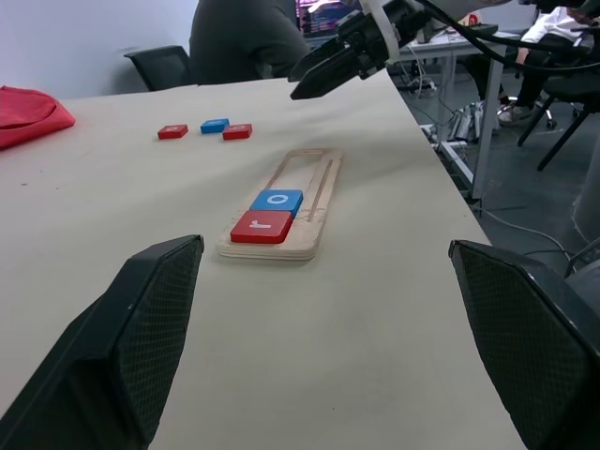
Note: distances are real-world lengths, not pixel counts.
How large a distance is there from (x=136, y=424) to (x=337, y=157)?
277mm

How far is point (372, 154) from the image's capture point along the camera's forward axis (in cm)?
32.4

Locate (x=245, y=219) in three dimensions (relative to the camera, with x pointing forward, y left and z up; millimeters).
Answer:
(223, 33, 3)

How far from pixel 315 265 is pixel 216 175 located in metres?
0.164

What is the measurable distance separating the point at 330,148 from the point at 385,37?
10.9 centimetres

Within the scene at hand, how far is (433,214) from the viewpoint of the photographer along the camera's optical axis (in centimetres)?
23.2

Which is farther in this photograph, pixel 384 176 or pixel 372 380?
pixel 384 176

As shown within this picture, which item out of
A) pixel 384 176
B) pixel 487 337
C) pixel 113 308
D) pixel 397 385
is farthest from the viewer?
pixel 384 176

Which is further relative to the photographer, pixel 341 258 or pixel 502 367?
pixel 341 258

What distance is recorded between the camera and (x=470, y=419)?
109 mm

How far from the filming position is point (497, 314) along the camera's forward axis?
7.8 cm

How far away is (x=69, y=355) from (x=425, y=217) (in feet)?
0.684

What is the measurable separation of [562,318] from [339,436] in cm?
7.9

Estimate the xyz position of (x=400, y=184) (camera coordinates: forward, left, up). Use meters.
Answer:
(0.274, -0.076, 0.031)

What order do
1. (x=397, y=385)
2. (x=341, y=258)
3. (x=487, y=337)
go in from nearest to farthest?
1. (x=487, y=337)
2. (x=397, y=385)
3. (x=341, y=258)

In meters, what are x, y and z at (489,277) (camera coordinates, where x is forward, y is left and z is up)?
(0.082, -0.043, -0.012)

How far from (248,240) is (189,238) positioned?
0.113 m

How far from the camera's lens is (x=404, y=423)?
11.4cm

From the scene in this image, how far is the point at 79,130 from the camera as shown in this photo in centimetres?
54.6

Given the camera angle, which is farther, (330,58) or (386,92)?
(386,92)

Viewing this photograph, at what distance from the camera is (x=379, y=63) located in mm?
341

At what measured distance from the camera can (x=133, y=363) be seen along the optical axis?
2.42 inches

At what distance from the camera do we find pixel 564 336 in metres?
0.060
